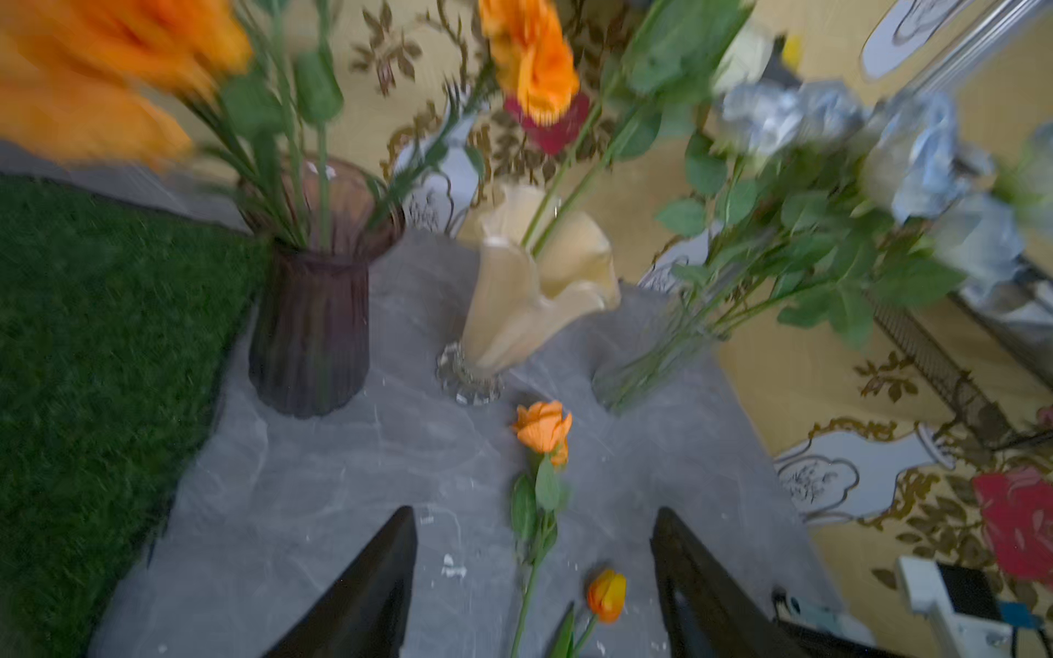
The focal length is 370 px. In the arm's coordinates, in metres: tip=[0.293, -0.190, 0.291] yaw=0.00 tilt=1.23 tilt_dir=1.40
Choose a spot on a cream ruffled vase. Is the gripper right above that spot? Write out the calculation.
Cream ruffled vase: pixel (532, 295)
Going straight down, the gripper lands at: (363, 619)
Offset right in the image ≈ 0.045 m
Offset up in the image ≈ 0.174 m
Image right, in the arm's axes = (cos(yaw), sin(yaw)) = (cos(0.00), sin(0.00)) = (1.000, 0.000)
Image up, in the arm's axes = (-sin(yaw), cos(yaw)) = (0.000, 1.000)
Move = offset right × image right + offset up × image up = 0.045 × (1.000, 0.000) + 0.174 × (0.000, 1.000) = (0.045, 0.174) m
New position = tip + move = (0.293, -0.190) + (0.045, 0.174) = (0.338, -0.016) m
Distance to move = √(0.045² + 0.174²) = 0.180 m
Lined up (within 0.02 m)? 0.180 ≥ 0.02, so no
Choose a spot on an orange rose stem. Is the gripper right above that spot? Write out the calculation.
Orange rose stem: pixel (590, 627)
Going straight down, the gripper lands at: (363, 619)
Offset right in the image ≈ 0.212 m
Offset up in the image ≈ 0.001 m
Image right, in the arm's axes = (cos(yaw), sin(yaw)) = (cos(0.00), sin(0.00)) = (1.000, 0.000)
Image up, in the arm's axes = (-sin(yaw), cos(yaw)) = (0.000, 1.000)
Move = offset right × image right + offset up × image up = 0.212 × (1.000, 0.000) + 0.001 × (0.000, 1.000) = (0.212, 0.001) m
New position = tip + move = (0.293, -0.190) + (0.212, 0.001) = (0.505, -0.189) m
Distance to move = √(0.212² + 0.001²) = 0.212 m
Lined up (within 0.02 m)? 0.212 ≥ 0.02, so no
